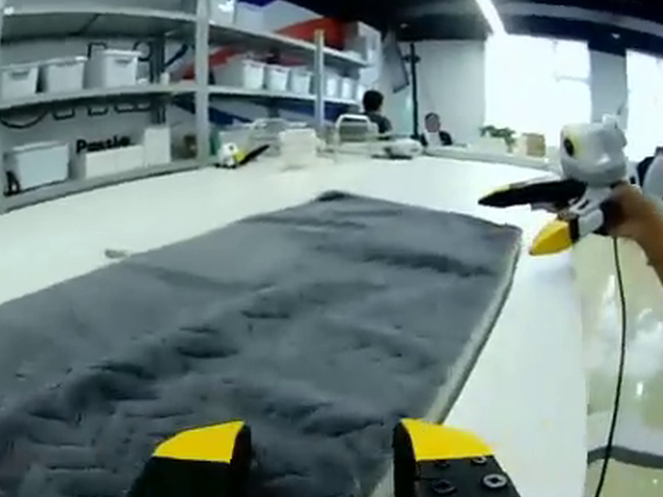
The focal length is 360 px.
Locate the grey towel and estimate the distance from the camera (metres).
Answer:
[193, 353], 0.186 metres

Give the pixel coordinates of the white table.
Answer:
(4,239)

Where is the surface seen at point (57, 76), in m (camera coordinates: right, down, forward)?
(-1.627, -1.061, 1.550)

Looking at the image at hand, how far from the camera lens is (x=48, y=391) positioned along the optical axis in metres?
0.137

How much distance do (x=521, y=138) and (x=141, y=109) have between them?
11.385 feet

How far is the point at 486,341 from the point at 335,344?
0.095 metres

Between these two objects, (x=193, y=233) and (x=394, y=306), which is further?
(x=193, y=233)

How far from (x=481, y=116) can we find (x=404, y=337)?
238.73 inches

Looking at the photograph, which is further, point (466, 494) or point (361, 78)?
point (361, 78)

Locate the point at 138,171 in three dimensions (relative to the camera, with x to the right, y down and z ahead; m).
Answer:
(-1.303, -0.537, 2.194)

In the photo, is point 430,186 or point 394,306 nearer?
point 394,306

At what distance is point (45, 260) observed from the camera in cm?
33.3

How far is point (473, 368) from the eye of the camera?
18.3 centimetres

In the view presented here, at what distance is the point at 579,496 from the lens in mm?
93

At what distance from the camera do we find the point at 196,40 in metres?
2.197

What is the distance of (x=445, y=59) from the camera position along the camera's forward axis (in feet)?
17.843

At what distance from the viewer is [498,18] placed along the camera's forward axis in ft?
13.064

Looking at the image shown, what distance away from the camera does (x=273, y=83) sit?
10.071 feet

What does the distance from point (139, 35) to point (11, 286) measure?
2991 mm
